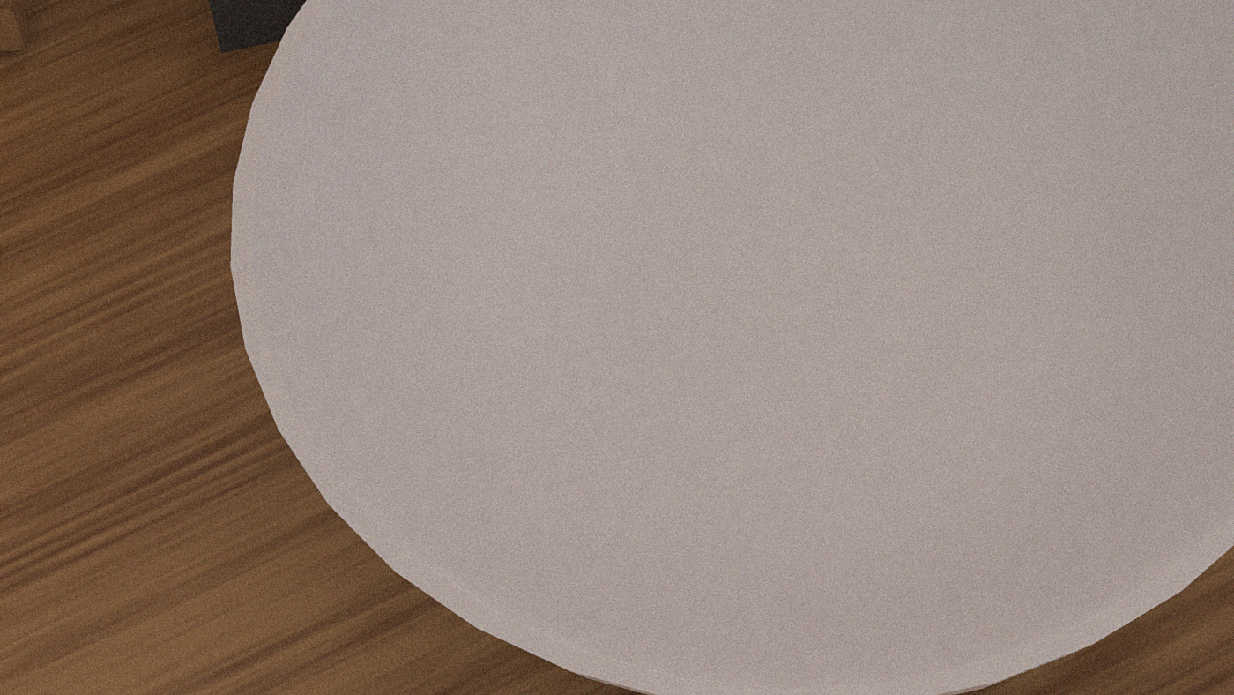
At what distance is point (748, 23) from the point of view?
1.826 feet

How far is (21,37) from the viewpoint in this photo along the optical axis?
57.2 cm

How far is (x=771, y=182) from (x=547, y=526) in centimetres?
7.0

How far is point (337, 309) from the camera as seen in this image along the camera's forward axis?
0.52 meters

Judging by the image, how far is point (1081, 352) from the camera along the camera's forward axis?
20.96 inches

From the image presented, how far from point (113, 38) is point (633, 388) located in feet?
0.36

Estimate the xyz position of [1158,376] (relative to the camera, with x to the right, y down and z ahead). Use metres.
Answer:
(0.078, 0.004, 0.522)

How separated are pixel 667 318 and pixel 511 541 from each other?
49mm

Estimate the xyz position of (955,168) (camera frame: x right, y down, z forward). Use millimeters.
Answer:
(51, -27, 551)

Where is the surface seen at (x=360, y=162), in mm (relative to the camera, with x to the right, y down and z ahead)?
(-37, -27, 529)

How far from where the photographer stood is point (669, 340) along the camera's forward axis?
538 millimetres

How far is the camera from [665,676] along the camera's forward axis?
46.3 cm

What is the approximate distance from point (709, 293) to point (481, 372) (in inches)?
1.46

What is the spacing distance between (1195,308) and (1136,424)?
1.9 cm

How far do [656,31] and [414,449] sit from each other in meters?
0.08

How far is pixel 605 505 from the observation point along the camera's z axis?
52.4 cm

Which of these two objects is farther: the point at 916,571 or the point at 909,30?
the point at 909,30

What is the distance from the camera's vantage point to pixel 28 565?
20.83 inches

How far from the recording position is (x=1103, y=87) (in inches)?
21.31

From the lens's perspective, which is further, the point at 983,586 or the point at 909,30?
the point at 909,30
